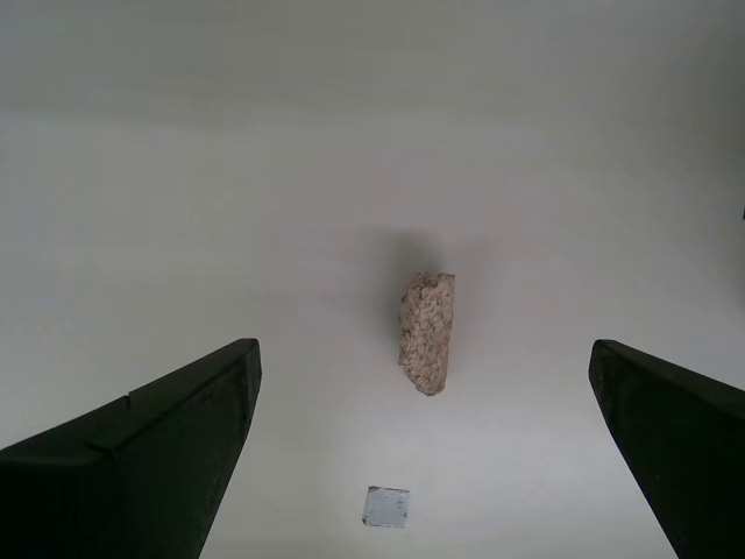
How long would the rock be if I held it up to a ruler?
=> 6.1 centimeters
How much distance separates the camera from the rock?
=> 21.4 centimeters
